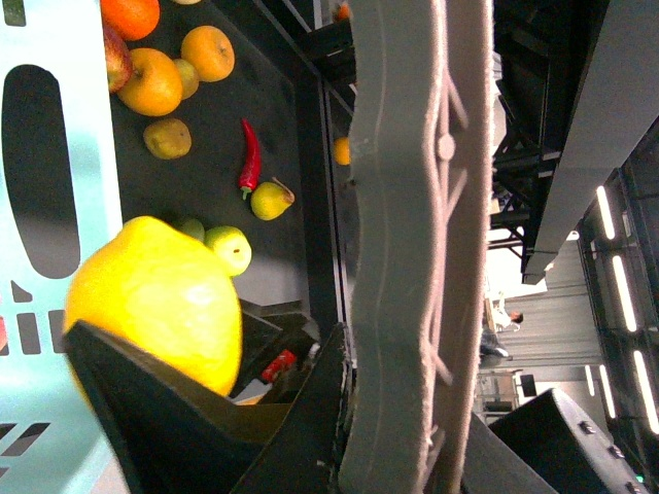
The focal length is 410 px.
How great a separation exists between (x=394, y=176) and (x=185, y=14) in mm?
764

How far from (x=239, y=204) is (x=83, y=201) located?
21.00 inches

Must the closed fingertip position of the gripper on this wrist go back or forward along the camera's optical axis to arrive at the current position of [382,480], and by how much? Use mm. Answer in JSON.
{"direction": "back", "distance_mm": 43}

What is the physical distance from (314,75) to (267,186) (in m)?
0.423

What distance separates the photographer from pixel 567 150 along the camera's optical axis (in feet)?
2.134

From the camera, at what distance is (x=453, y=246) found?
0.198 feet

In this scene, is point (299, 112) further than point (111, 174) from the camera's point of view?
Yes

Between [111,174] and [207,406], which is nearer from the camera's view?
[207,406]

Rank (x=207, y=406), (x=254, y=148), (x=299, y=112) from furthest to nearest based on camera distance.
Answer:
(x=299, y=112)
(x=254, y=148)
(x=207, y=406)

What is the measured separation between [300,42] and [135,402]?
1.045 metres

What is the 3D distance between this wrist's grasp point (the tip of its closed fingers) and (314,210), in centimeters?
88.1

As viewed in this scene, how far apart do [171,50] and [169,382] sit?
2.167 ft

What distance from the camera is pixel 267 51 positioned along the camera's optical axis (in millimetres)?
908

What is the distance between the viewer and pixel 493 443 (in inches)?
2.75

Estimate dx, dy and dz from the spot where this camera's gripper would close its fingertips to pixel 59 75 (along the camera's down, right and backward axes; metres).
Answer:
(-0.111, -0.147, -0.106)

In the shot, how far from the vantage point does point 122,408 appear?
0.339 ft

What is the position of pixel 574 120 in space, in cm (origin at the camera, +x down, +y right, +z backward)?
(-17.8, 33.7, -55.8)

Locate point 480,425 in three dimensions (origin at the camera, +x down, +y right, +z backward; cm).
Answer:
(3.2, 2.7, -7.4)

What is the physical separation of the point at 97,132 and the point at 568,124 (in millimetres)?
620

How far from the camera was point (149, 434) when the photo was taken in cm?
10.3

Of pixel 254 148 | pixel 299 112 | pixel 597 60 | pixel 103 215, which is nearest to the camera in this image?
pixel 103 215

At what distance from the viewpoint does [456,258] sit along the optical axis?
0.197ft

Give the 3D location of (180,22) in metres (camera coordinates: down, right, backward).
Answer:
(-0.370, -0.239, -0.658)

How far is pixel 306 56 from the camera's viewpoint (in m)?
0.996

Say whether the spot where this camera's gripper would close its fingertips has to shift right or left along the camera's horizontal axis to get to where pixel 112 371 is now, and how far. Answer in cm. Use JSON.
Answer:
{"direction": "left", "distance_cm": 6.2}

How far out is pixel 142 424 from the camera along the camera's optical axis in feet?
0.345

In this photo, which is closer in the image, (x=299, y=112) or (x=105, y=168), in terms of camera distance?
(x=105, y=168)
